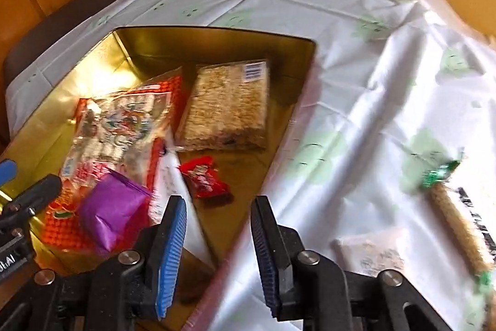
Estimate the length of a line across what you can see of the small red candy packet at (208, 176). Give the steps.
Real span ≈ 2.1 cm
Edges: (193, 185), (217, 172)
Span in the image = sqrt((217 - 193)^2 + (185 - 172)^2) = 27 px
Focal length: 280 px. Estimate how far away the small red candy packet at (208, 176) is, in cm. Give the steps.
Distance from the camera = focal length * real span / span in the image = 280 * 2.1 / 27 = 21.8 cm
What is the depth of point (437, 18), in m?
0.31
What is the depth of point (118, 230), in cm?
19.7
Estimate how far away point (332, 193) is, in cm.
20.5
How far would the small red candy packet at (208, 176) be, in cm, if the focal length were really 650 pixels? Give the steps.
Distance from the camera = focal length * real span / span in the image = 650 * 2.1 / 27 = 50.6 cm
